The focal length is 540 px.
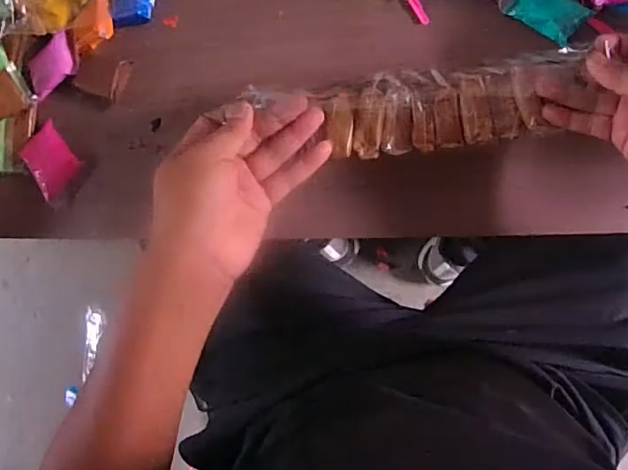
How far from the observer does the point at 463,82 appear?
1.236 feet

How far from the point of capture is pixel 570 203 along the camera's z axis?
1.376ft

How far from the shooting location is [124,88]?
0.475 m

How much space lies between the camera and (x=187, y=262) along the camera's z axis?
13.49 inches

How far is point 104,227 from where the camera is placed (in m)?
0.492

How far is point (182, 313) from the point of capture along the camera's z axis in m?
0.347

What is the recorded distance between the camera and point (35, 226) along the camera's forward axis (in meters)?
0.510

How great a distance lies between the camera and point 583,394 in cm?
43.8

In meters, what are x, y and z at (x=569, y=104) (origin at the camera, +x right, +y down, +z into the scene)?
(0.182, -0.094, 0.350)

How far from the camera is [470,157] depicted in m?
0.428
